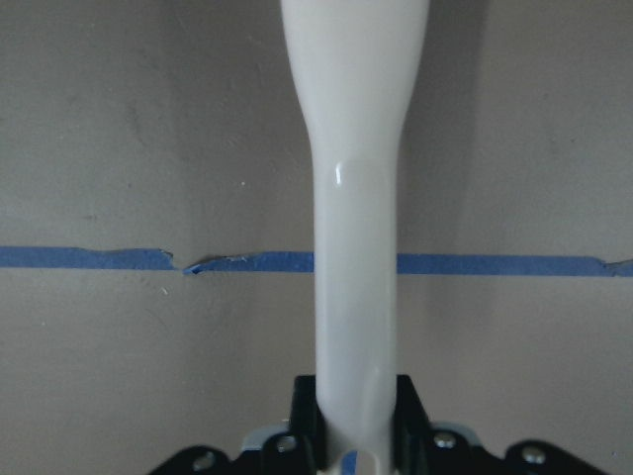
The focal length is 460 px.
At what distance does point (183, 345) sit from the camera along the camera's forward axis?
0.213m

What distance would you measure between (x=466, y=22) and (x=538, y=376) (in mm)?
170

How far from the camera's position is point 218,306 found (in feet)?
0.675

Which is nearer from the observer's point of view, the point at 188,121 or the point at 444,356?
the point at 188,121

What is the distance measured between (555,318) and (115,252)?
0.659ft

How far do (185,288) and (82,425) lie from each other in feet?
0.324

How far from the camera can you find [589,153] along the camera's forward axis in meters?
0.184

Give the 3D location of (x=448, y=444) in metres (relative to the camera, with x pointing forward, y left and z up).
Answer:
(0.111, -0.031, -0.051)

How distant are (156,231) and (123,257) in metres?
0.020

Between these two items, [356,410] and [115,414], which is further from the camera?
[115,414]

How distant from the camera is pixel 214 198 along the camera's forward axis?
18.6cm

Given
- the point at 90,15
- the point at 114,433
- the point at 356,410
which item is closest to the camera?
the point at 356,410

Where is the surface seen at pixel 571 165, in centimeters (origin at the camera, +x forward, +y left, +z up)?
(18.6, -10.1, 2.8)

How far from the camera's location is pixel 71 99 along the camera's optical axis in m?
0.169

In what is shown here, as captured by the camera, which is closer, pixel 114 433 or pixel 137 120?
pixel 137 120

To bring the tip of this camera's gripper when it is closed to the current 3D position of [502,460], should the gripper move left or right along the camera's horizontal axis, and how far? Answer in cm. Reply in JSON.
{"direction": "right", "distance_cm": 3.3}

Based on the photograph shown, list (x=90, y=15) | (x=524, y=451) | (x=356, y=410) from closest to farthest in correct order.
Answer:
(x=524, y=451)
(x=356, y=410)
(x=90, y=15)

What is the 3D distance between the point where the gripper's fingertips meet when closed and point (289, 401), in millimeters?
78

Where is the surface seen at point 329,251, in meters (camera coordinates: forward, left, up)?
(0.131, -0.002, -0.005)

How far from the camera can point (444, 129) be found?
0.178 meters

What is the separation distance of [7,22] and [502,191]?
195mm

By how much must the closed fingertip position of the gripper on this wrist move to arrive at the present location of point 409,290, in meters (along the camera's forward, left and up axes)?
(0.046, -0.028, 0.035)

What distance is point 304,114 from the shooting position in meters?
0.139

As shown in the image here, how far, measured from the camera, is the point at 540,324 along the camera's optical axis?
215 millimetres

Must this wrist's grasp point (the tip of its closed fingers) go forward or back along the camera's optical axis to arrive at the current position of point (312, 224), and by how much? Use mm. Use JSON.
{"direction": "forward", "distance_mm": 32}

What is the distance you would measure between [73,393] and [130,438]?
38 mm

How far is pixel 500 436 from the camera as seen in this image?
24.3 cm
